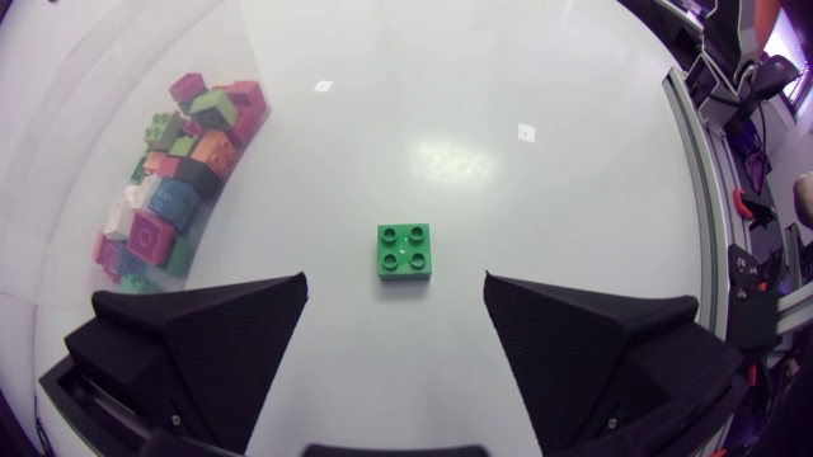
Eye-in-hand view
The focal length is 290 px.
Edge to edge, how wide is the green duplo brick?
[A] 15 mm
[B] 31 mm
B
How far does the camera sit from the green duplo brick?
[A] 299 mm
[B] 170 mm
[C] 527 mm
[D] 930 mm
B
